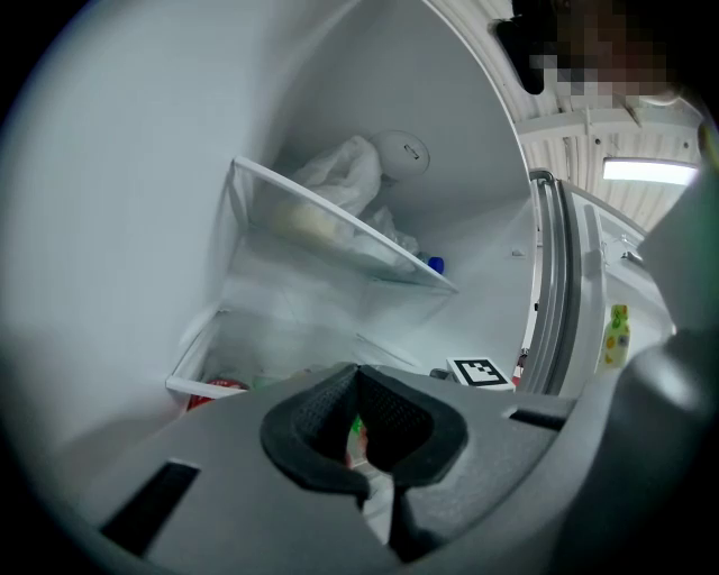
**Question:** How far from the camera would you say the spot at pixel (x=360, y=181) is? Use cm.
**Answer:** approximately 27.0cm

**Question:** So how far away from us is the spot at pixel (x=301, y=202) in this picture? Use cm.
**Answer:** approximately 25.3cm

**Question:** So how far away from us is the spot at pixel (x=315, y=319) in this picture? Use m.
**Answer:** approximately 0.459m

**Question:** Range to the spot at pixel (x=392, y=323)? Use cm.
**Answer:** approximately 44.6cm

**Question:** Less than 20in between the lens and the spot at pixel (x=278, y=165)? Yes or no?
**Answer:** yes

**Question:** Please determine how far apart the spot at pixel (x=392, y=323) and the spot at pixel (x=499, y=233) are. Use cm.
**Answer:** approximately 33.4cm

